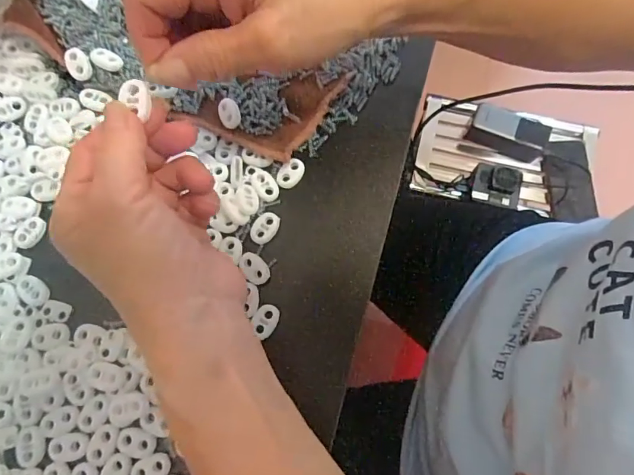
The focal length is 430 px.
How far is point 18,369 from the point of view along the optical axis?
25.9 centimetres

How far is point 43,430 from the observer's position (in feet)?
0.82

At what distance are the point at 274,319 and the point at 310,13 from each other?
0.564 feet

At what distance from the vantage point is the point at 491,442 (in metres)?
0.29

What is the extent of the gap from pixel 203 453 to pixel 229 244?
13.7 centimetres

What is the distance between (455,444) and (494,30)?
276 millimetres

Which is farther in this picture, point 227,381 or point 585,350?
point 585,350

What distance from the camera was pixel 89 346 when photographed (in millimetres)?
262

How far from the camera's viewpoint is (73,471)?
0.25 m

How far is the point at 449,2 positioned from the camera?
220mm

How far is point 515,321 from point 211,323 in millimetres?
234

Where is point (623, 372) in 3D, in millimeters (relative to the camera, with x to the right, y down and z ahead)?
(139, 61, 194)

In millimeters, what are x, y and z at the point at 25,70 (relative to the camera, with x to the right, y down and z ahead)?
(-213, -122, 314)

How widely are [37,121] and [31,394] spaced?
18.7cm

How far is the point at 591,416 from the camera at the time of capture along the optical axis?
20.0 centimetres

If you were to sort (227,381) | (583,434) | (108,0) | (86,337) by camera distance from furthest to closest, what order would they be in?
1. (108,0)
2. (86,337)
3. (583,434)
4. (227,381)

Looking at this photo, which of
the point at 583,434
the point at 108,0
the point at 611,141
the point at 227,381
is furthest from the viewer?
the point at 611,141

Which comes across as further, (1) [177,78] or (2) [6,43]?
(2) [6,43]

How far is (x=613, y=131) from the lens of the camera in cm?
71.6

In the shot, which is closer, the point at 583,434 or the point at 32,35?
the point at 583,434

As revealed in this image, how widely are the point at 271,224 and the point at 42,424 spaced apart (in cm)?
18.0

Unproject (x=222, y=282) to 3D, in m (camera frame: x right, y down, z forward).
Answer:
(-0.045, 0.021, 0.201)

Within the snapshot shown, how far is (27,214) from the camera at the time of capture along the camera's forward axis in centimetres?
28.8
